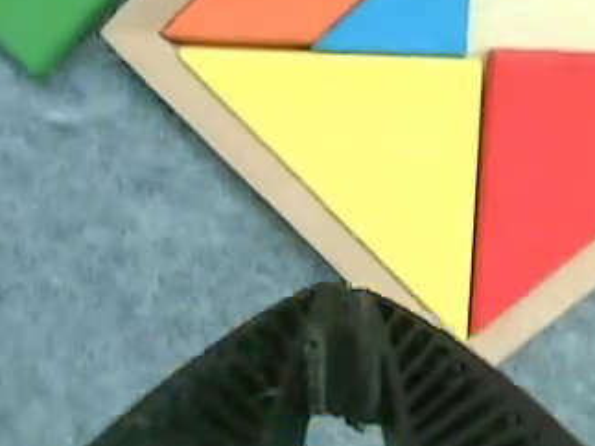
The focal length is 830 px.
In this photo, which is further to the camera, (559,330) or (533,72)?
(559,330)

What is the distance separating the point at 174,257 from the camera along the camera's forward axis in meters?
0.214

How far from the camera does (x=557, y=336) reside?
7.94 inches

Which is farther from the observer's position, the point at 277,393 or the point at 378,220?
the point at 378,220

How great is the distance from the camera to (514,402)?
0.326ft

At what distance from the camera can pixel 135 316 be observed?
0.221 metres

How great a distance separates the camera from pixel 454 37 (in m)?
0.173

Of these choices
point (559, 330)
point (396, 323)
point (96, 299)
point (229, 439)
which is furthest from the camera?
point (96, 299)

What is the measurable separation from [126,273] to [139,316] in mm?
12

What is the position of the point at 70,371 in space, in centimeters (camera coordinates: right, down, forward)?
(-5.8, 3.8, 23.0)

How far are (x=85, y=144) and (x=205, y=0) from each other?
0.050m

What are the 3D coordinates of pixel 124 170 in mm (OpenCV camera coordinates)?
(-42, -13, 209)

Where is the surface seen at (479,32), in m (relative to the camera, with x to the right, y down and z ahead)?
(0.040, -0.042, 0.178)

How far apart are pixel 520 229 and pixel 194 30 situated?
85 mm

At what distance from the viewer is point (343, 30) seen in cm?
17.7

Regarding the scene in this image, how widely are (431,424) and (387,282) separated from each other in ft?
0.323

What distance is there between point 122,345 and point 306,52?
9.3cm

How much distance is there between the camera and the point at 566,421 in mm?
209

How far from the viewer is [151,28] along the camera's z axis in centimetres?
18.6

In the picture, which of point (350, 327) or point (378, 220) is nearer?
point (350, 327)

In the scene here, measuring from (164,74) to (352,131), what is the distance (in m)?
0.044

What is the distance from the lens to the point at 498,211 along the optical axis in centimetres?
18.4

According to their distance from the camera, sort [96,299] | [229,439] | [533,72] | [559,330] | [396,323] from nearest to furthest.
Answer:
[229,439] < [396,323] < [533,72] < [559,330] < [96,299]
